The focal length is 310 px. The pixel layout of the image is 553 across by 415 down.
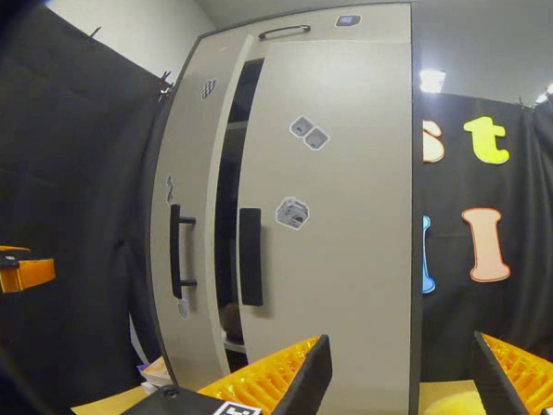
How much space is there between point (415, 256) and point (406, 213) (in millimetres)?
68

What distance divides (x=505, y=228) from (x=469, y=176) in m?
0.258

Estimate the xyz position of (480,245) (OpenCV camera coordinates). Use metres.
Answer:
(0.675, 0.150, 0.818)

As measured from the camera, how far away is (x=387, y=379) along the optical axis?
1.171ft

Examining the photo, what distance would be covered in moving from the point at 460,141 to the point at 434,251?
0.502 m

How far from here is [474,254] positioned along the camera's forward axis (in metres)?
0.818

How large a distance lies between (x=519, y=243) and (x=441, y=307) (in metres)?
0.402

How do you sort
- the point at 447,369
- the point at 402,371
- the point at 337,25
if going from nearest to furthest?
the point at 402,371, the point at 337,25, the point at 447,369

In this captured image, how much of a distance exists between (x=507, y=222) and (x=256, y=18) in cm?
109.7

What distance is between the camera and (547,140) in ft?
2.408

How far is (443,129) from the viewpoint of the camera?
0.975m

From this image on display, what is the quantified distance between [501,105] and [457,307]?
1.002 m

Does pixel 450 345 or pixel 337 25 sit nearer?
pixel 337 25

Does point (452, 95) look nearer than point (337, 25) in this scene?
No

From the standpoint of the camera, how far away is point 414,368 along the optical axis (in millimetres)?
347

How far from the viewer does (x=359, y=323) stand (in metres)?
0.371

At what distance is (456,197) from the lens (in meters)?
0.884

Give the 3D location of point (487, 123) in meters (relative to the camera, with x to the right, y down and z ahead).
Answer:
(0.817, -0.410, 0.934)

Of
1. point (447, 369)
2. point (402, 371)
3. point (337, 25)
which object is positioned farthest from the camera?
point (447, 369)

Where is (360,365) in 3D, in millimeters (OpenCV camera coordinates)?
(101, 264, 369)

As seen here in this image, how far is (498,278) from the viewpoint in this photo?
2.541 feet

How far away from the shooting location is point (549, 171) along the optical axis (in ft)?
2.392

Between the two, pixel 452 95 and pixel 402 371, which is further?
pixel 452 95
